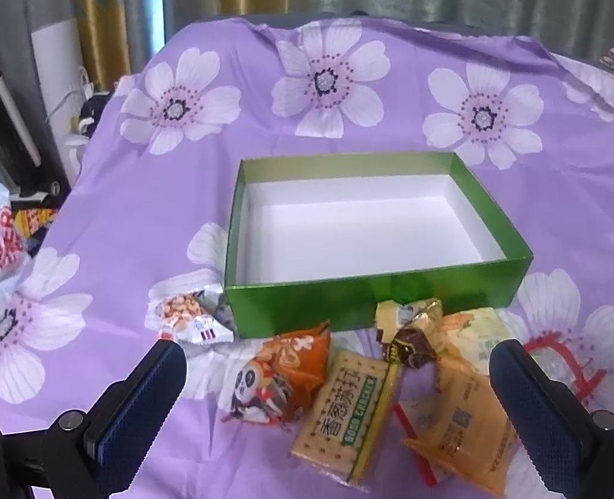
Between pixel (185, 427) and pixel (43, 177), which is further from where the shot was taken?
=> pixel (43, 177)
Pixel (400, 405) to pixel (420, 308), how far in inches? Digits only.
=> 3.1
Quick one: depth of pixel (212, 9) in inches? Digits only.
=> 36.4
how far pixel (185, 427) from pixel (178, 308)
Use inches. Digits only.
=> 3.8
Tell me how far it is between pixel (212, 9) and pixel (236, 307). Use inches. Digits only.
=> 40.8
